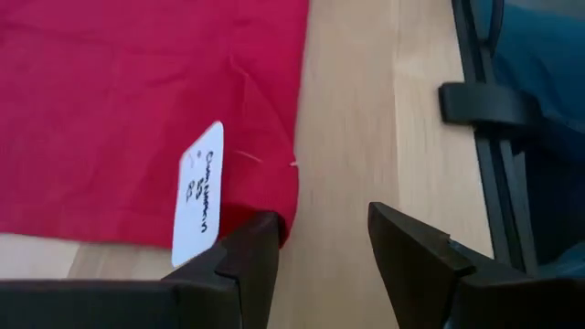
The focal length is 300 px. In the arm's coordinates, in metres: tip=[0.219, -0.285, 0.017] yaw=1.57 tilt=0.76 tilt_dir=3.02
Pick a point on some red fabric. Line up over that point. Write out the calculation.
Red fabric: pixel (126, 71)
Going straight down, the gripper lands at: (306, 237)
Gap right in the image ≈ -0.104 m
Gap up in the image ≈ 0.091 m
Image right, in the arm's axes = (cos(yaw), sin(yaw)) = (cos(1.57), sin(1.57)) = (0.001, 1.000)
Image up, in the arm's axes = (-sin(yaw), cos(yaw)) = (-1.000, 0.001)
Move = gap right × image right + gap up × image up = -0.104 × (0.001, 1.000) + 0.091 × (-1.000, 0.001) = (-0.091, -0.104) m
New position = tip + move = (0.219, -0.285) + (-0.091, -0.104) = (0.128, -0.389) m
Distance to move = √((-0.091)² + (-0.104)²) = 0.138 m
Lined up to begin with (within 0.02 m)? 0.138 ≥ 0.02, so no
